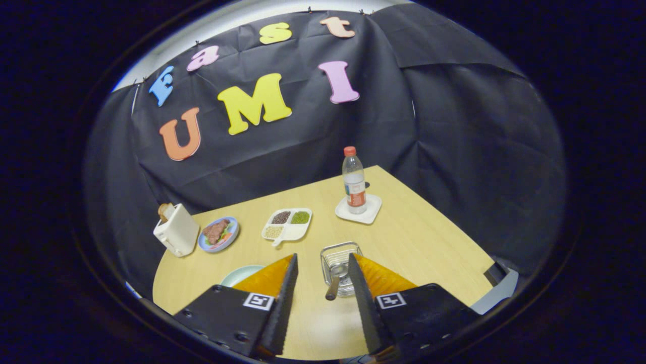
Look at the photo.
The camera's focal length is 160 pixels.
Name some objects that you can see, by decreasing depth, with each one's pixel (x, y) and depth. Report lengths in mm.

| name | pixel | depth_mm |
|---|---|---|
| purple letter | [342, 91] | 720 |
| yellow letter | [267, 94] | 665 |
| blue plate | [233, 228] | 515 |
| white divided plate | [374, 203] | 499 |
| cooked meat | [213, 232] | 467 |
| white divided plate | [289, 231] | 461 |
| plastic bottle | [353, 172] | 416 |
| light green plate | [239, 274] | 307 |

